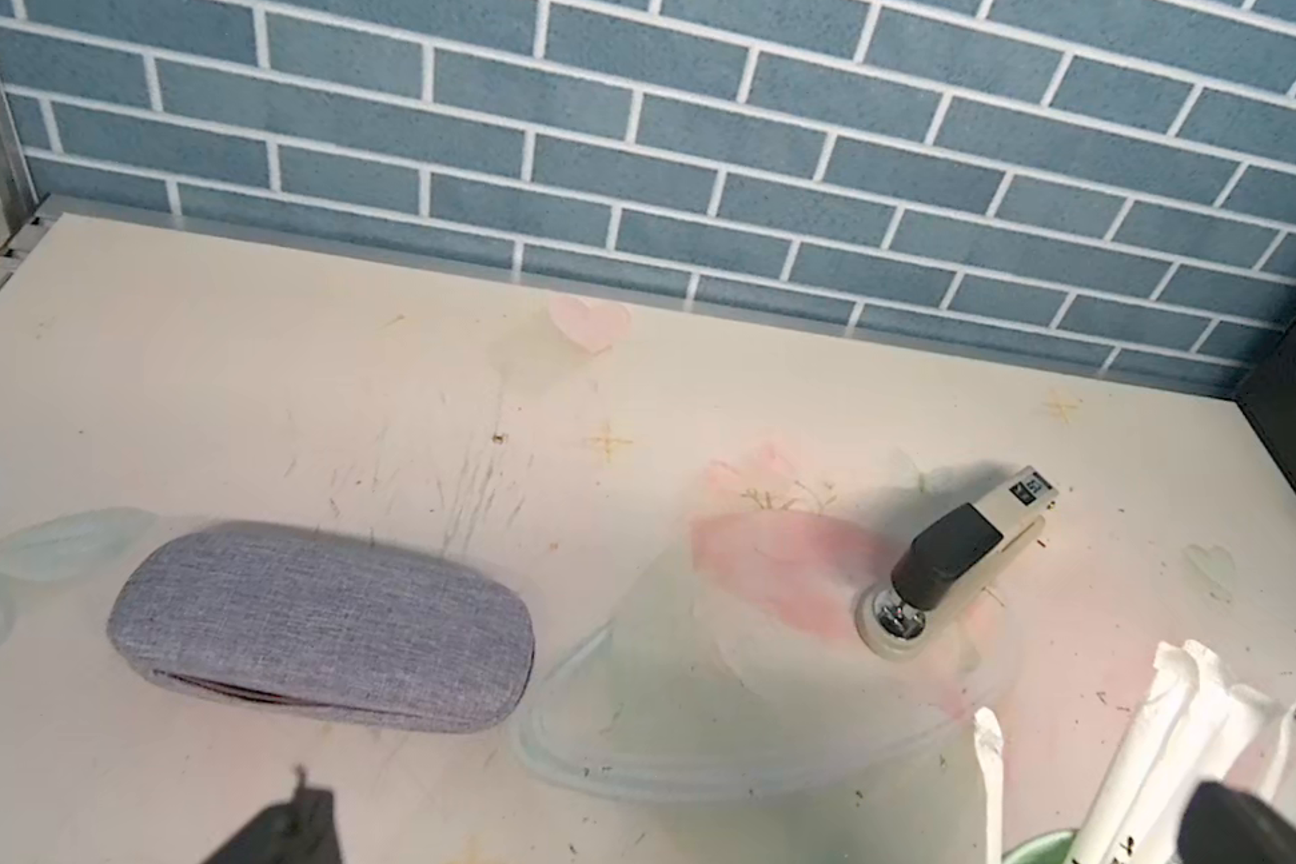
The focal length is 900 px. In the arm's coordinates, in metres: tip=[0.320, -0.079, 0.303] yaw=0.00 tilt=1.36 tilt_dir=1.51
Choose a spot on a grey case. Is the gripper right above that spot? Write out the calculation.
Grey case: pixel (298, 620)
Spot straight below the gripper: below the picture
Gap right in the picture ≈ -0.115 m
Gap up in the picture ≈ 0.161 m
Picture right, in the arm's axes = (cos(yaw), sin(yaw)) = (cos(0.00), sin(0.00)) = (1.000, 0.000)
Picture up, in the arm's axes = (-sin(yaw), cos(yaw)) = (0.000, 1.000)
Move = gap right · picture right + gap up · picture up = -0.115 · (1.000, 0.000) + 0.161 · (0.000, 1.000) = (-0.115, 0.161) m
New position = tip + move = (0.320, -0.079) + (-0.115, 0.161) = (0.205, 0.082) m
Distance to move = √((-0.115)² + 0.161²) = 0.198 m
Lined up (within 0.02 m)? 0.198 ≥ 0.02, so no
